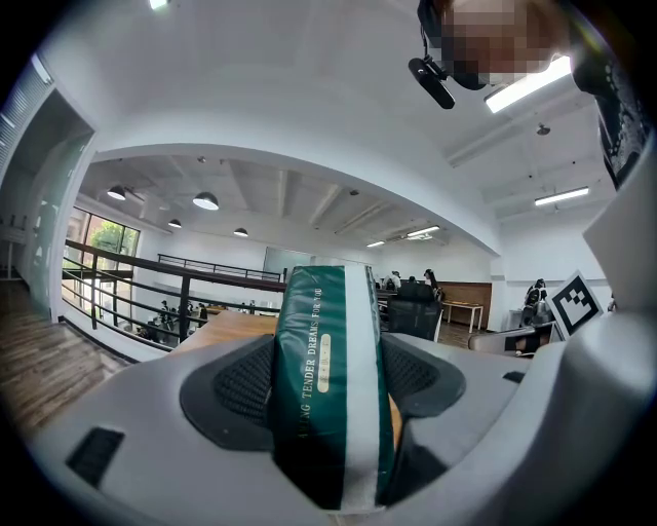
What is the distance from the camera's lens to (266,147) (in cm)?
119.9

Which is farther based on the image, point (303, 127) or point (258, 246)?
point (258, 246)

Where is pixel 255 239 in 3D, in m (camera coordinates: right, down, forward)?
(-3.056, -0.896, 6.150)

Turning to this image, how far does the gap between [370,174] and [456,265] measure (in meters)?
4.790

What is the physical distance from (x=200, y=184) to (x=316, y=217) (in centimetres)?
434.1

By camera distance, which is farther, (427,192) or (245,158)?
(427,192)

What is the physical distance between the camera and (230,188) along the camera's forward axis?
435.5 centimetres

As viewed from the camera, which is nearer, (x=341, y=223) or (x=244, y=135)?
(x=244, y=135)

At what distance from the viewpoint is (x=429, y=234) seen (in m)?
4.410

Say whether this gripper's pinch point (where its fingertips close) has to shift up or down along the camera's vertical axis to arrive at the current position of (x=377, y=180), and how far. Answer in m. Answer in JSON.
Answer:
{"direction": "up", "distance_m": 0.950}

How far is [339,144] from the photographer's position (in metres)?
1.477

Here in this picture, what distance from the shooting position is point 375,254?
25.064 ft

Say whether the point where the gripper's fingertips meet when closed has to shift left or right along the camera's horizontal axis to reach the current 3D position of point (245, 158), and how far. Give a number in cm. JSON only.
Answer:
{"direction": "left", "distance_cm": 82.2}

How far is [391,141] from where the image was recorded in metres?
1.781

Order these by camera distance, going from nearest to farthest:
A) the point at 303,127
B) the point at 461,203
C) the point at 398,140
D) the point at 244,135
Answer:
the point at 244,135 < the point at 303,127 < the point at 398,140 < the point at 461,203

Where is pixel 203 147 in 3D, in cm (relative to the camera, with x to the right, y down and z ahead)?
(-118.6, -108.9, 104.4)

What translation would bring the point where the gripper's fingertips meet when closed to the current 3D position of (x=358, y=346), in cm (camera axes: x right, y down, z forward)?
(0.8, -0.9, -3.5)

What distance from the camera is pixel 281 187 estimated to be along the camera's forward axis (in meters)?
4.369

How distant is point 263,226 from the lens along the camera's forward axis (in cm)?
629.4

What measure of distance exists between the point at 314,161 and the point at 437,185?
198.7 cm

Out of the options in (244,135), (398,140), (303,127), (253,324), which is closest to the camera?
(253,324)

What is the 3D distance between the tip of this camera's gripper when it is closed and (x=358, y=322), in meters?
0.033

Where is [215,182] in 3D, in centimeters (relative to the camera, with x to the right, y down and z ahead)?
(-355.8, -249.3, 396.1)

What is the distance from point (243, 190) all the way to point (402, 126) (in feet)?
15.898

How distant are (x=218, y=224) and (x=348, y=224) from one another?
5409 mm

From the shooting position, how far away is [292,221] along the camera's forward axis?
674.0cm

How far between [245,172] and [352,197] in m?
3.185
